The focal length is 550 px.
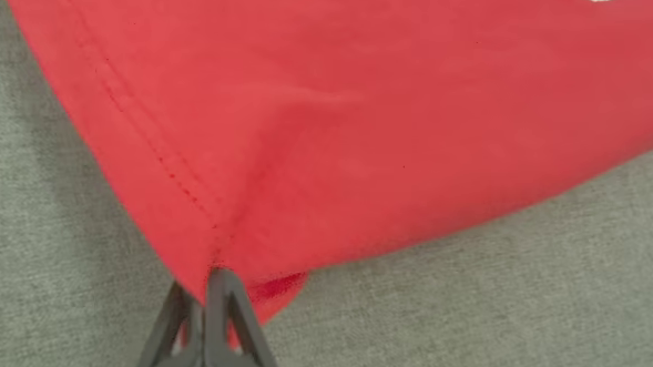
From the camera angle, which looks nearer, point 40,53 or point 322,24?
point 40,53

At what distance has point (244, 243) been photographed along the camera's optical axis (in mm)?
127

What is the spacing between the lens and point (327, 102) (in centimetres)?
16.1

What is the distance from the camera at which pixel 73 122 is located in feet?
0.41

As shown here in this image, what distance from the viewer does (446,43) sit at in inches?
7.75

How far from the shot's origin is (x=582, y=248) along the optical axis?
0.635 ft

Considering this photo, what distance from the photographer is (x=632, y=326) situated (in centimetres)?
19.7

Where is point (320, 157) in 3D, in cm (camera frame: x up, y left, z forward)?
(0.7, 0.2, 15.3)

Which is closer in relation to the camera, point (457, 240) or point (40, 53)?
point (40, 53)

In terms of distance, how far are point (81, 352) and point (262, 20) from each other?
0.11 metres

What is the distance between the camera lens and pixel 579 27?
0.764 ft

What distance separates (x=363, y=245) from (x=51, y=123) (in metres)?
0.09

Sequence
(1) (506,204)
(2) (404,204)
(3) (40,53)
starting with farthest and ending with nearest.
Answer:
(1) (506,204) → (2) (404,204) → (3) (40,53)

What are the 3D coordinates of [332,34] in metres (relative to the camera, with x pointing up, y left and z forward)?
(0.045, -0.001, 0.174)

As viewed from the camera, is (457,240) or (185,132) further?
(457,240)

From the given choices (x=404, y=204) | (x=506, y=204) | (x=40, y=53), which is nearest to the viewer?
(x=40, y=53)

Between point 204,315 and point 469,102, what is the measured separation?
129mm

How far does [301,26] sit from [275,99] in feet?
0.11

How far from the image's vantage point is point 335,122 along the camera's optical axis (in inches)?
6.31

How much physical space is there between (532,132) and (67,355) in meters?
0.16

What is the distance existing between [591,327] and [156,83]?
151 millimetres

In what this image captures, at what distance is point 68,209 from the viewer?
12.0 cm

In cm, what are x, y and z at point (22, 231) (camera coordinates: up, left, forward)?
(-1.0, 6.9, 11.3)
